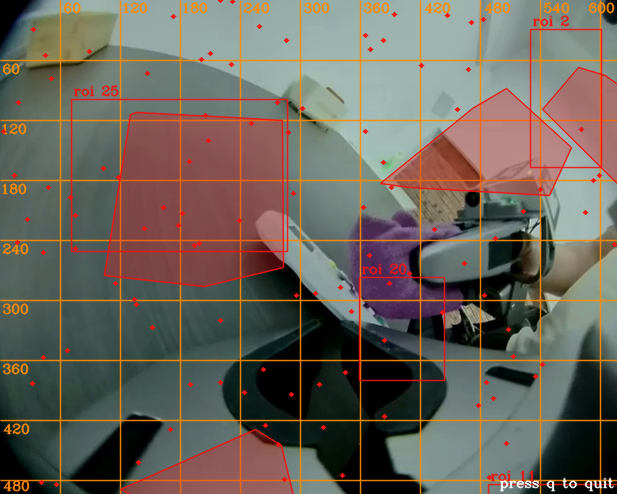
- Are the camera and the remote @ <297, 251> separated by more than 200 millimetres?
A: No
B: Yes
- A
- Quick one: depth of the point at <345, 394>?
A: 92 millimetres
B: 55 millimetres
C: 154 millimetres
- A
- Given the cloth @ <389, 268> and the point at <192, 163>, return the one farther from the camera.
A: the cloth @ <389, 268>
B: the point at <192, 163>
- B
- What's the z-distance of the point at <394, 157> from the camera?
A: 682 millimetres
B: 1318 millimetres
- B
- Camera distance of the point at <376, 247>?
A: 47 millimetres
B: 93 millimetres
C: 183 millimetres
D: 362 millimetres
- B
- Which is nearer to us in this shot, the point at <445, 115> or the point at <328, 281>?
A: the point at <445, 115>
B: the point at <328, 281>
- B
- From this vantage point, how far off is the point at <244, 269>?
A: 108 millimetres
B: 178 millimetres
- A
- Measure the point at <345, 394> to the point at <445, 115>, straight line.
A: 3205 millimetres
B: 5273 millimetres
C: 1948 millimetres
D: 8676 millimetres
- C
